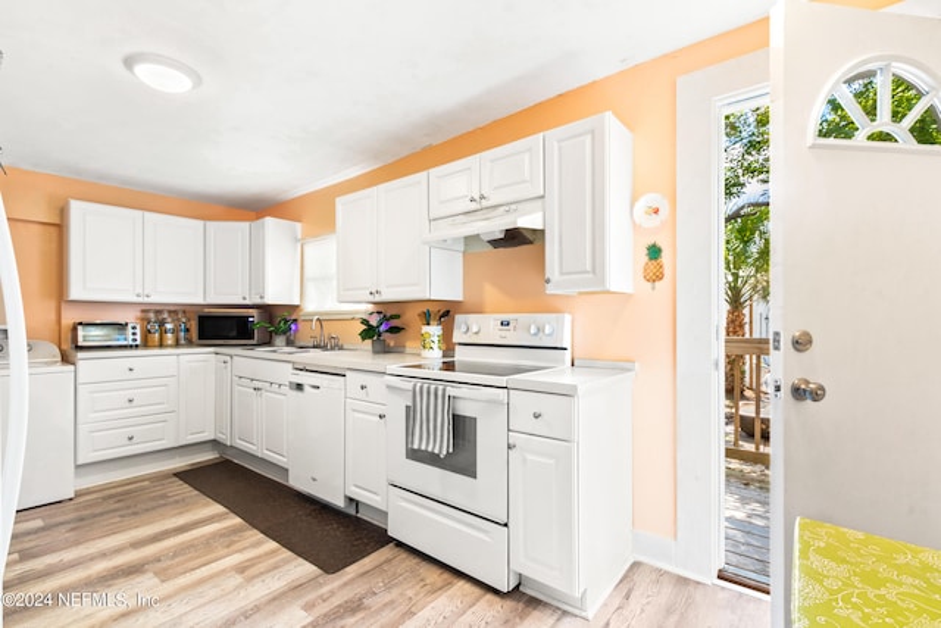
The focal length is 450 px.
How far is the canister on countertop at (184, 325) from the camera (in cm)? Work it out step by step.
Opposite edges: (182, 310), (183, 345)
Actual size: about 34.6 cm
Size in the image = sqrt((183 - 182)^2 + (345 - 310)^2) = 35 px
Depth = focal length * actual size / size in the image = 450 * 34.6 / 35 = 444.9 cm
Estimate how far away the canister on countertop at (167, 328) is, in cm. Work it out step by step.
Opposite edges: (167, 310), (168, 346)
Actual size: about 34.9 cm
Size in the image = sqrt((168 - 167)^2 + (346 - 310)^2) = 36 px
Depth = focal length * actual size / size in the image = 450 * 34.9 / 36 = 436.2 cm
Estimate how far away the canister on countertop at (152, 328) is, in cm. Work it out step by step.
Opposite edges: (152, 309), (153, 347)
Actual size: about 35.2 cm
Size in the image = sqrt((153 - 152)^2 + (347 - 309)^2) = 38 px
Depth = focal length * actual size / size in the image = 450 * 35.2 / 38 = 416.8 cm
